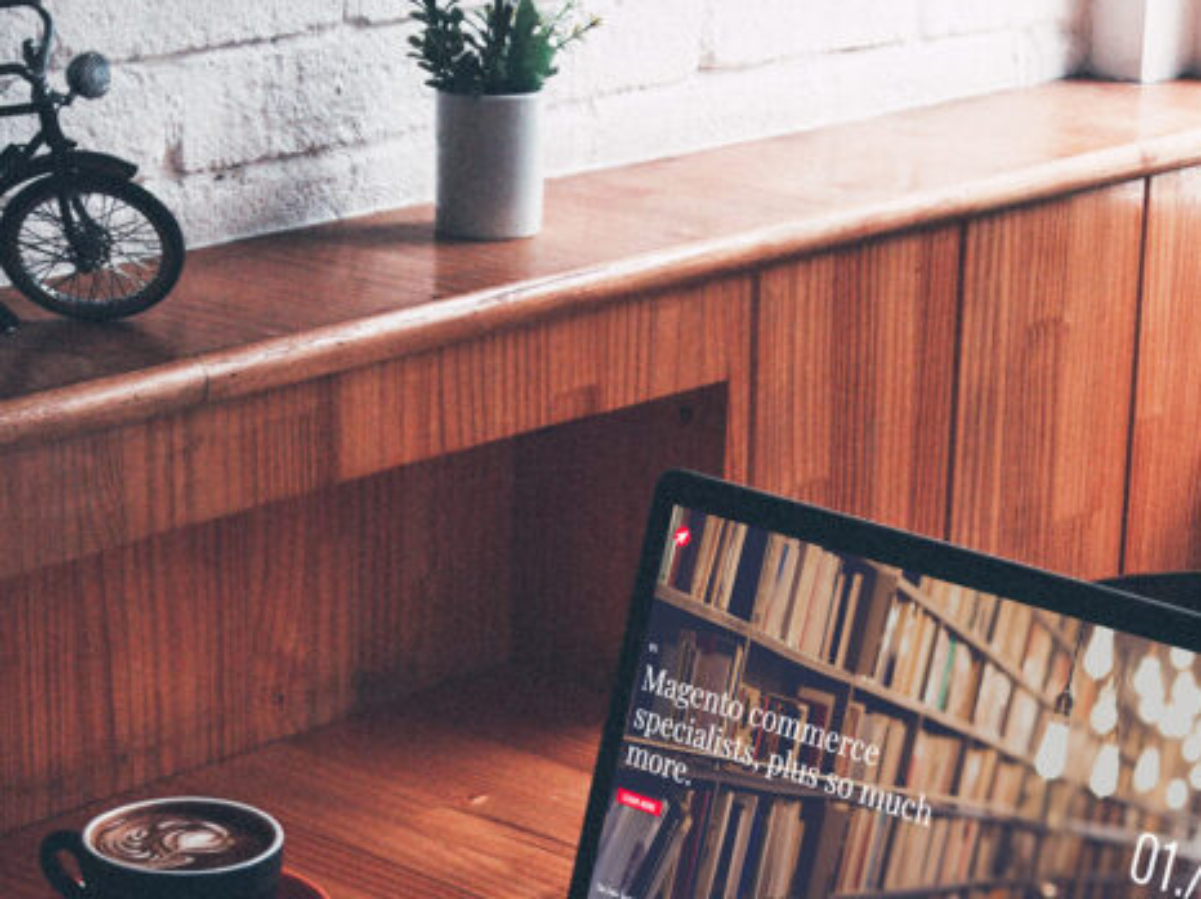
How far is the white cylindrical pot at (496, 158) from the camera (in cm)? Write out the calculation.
Opposite edges: (489, 95), (489, 242)
True size ~ 8.9 cm
Size in the image = 242 - 95 = 147 px
Focal length ~ 2720 px
Depth = focal length * true size / size in the image = 2720 * 8.9 / 147 = 164.7 cm
